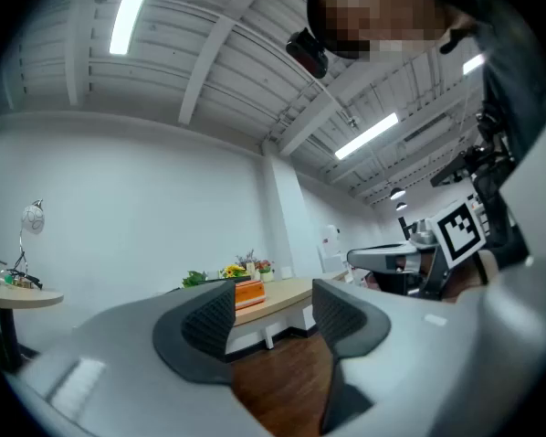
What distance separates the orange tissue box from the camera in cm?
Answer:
Approx. 40.6 centimetres.
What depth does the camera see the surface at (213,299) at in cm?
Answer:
Approx. 6.5 centimetres.
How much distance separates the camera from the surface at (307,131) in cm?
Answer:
Approx. 186.6 centimetres.
